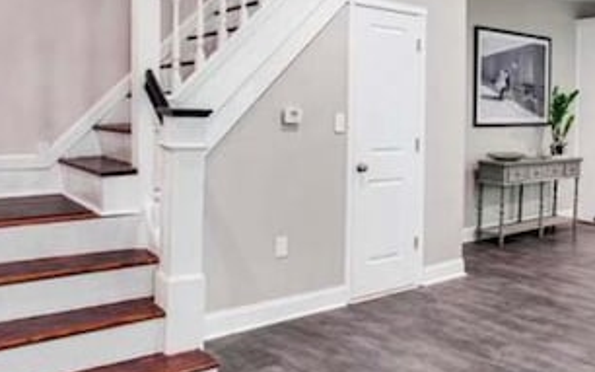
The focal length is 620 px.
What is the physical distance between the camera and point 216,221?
3.72 m

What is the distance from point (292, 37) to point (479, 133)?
296 cm

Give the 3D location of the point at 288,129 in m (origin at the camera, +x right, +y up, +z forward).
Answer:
(-0.04, 0.36, 3.91)

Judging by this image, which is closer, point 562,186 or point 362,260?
point 362,260

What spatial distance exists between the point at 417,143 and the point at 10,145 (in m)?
2.65

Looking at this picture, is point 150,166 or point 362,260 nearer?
point 150,166

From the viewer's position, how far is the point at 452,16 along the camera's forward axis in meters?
4.59

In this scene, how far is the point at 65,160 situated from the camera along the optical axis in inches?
158

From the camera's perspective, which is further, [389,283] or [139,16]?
[389,283]

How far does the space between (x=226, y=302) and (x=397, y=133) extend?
1.65m

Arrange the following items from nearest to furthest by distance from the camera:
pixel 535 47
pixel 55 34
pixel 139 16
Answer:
pixel 139 16
pixel 55 34
pixel 535 47

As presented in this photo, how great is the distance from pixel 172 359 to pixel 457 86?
2.96 meters

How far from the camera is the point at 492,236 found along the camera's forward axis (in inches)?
241

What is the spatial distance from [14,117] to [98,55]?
0.63 m

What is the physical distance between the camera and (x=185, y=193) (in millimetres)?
2993

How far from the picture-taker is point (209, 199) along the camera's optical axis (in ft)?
12.1

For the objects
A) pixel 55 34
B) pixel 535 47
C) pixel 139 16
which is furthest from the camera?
pixel 535 47

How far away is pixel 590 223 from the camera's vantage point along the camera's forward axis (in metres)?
6.96

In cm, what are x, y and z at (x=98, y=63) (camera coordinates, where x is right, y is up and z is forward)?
(-128, 82, 420)

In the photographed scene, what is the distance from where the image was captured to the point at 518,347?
3458 mm

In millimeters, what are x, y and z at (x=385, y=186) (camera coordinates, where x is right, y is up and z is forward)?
(641, 5, 4384)

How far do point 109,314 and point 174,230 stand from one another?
45 cm

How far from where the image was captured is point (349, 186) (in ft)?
13.8
